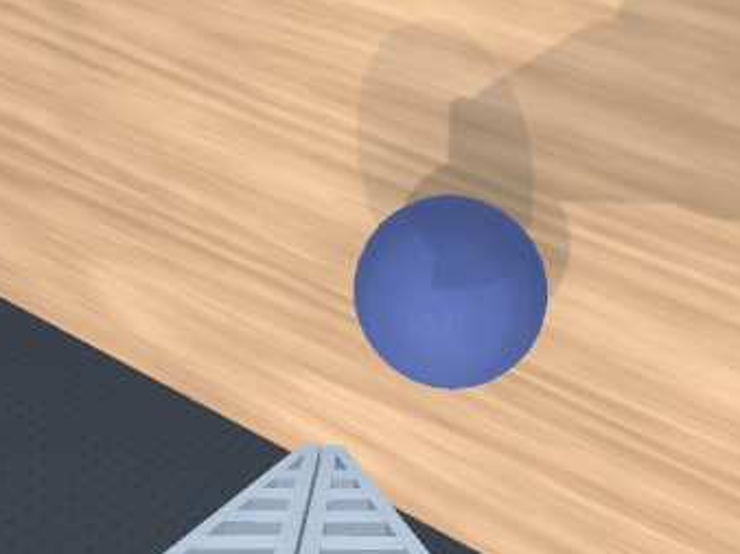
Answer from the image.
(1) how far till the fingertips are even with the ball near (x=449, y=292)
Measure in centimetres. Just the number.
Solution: 5.5
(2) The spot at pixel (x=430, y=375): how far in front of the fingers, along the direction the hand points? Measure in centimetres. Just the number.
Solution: 6.0
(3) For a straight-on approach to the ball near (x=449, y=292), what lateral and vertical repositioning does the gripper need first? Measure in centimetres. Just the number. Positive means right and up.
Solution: +2.8, +1.2
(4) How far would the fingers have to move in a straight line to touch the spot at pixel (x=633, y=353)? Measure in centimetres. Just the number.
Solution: 13.1
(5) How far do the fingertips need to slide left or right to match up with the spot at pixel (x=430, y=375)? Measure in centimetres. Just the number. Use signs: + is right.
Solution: +2.4
